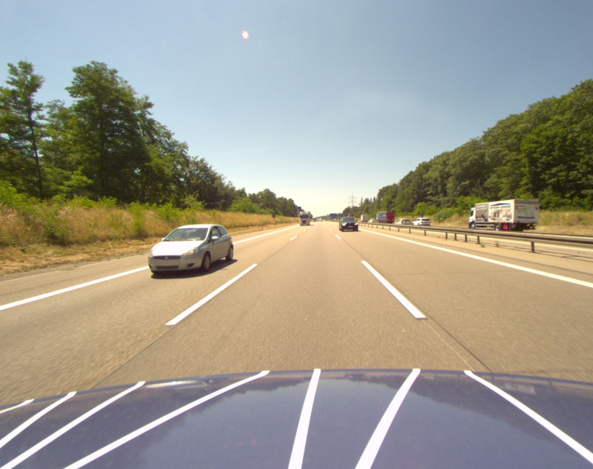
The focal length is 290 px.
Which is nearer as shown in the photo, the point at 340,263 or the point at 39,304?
the point at 39,304

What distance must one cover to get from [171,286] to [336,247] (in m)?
9.87

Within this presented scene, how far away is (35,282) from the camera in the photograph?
965cm

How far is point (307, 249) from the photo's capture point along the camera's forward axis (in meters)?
15.8

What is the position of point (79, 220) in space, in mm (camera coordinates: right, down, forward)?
(-11717, -814, 16869)

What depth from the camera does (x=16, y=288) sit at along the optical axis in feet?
29.0

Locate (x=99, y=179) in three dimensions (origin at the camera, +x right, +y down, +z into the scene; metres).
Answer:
(-21.50, -6.11, 33.81)

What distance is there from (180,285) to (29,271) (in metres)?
7.03

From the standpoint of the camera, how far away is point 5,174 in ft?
92.9

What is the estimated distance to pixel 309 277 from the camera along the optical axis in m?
8.42

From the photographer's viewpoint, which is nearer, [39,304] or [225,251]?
[39,304]

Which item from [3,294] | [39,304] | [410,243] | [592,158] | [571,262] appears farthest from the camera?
[592,158]

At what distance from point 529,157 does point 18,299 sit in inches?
2629

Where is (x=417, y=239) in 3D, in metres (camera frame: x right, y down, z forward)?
(8.44, 0.33, 19.77)

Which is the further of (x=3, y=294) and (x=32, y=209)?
(x=32, y=209)

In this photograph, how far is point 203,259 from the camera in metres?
9.09

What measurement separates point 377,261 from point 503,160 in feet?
250

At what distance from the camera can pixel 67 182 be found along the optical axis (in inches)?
1277

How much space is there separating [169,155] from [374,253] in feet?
135

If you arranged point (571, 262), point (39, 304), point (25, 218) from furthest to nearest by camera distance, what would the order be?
1. point (25, 218)
2. point (571, 262)
3. point (39, 304)

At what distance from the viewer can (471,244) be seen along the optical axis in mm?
15860

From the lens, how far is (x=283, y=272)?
9.40 meters

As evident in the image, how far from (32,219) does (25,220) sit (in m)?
0.59
